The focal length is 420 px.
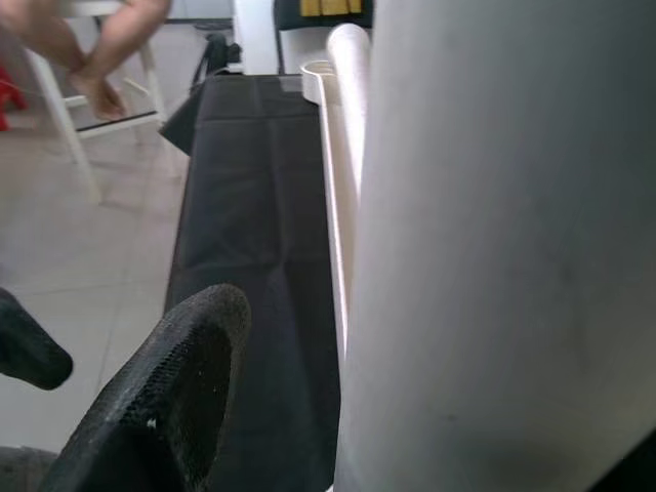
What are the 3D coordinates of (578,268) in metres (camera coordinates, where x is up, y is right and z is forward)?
(-0.003, 0.028, 0.046)

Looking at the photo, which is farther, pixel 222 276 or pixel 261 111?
pixel 261 111

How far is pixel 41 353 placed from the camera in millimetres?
162

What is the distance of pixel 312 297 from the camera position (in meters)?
0.25

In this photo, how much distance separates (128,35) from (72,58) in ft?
0.52

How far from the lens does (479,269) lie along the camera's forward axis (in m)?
0.05

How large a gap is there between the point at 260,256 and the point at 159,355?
0.20 metres

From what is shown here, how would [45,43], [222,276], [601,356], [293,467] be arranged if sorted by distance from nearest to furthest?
[601,356], [293,467], [222,276], [45,43]

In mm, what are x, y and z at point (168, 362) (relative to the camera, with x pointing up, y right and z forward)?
(-20, -27, 69)

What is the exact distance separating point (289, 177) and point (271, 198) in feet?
0.11

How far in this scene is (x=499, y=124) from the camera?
1.57 inches

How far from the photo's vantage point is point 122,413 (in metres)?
0.06

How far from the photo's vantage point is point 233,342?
0.08 meters

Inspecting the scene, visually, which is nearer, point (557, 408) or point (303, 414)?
point (557, 408)

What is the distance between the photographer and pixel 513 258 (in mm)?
46

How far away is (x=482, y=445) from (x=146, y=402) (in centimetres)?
5.1

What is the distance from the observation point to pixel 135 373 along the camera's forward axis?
6.7 centimetres
